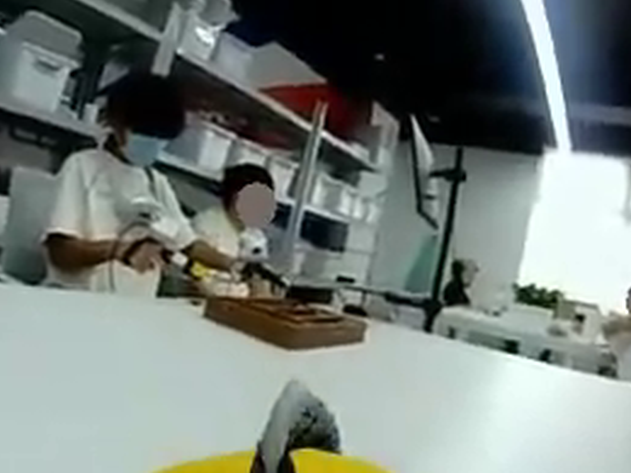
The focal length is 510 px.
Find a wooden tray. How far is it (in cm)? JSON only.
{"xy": [280, 321], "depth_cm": 102.9}
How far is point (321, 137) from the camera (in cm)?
371.8
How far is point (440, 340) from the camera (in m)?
1.574
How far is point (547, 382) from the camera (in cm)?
111.4
